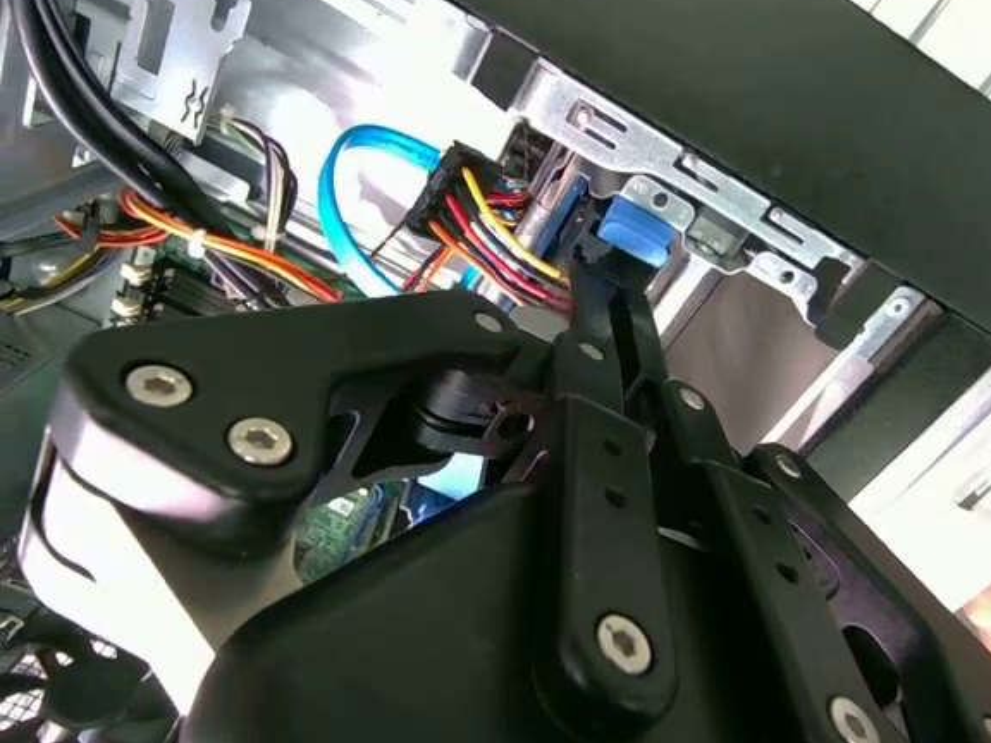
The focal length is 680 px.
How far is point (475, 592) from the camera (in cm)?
7.1
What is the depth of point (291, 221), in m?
0.33
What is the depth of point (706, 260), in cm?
16.2
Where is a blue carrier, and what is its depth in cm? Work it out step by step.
Position in the image: (646, 229)
Endpoints: (603, 214), (669, 248)
Apparent size = √((669 - 603)² + (248 - 214)²) = 74 px
Real size ≈ 1.7 cm
Distance = focal length · real size / apparent size = 680 · 1.7 / 74 = 15.6 cm
